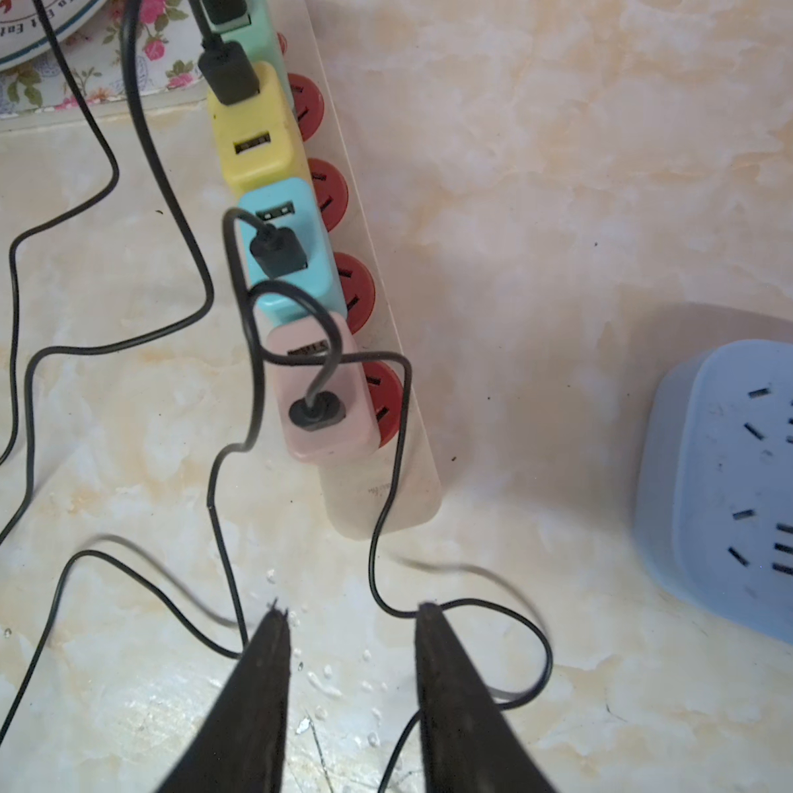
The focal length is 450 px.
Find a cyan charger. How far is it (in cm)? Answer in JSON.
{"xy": [282, 202], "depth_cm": 14.5}
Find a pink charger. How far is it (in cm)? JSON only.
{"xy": [348, 439], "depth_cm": 12.8}
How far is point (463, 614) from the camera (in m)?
0.189
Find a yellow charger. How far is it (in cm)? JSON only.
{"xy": [256, 125], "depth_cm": 15.1}
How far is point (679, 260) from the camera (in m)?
0.209
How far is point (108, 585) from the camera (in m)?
0.207
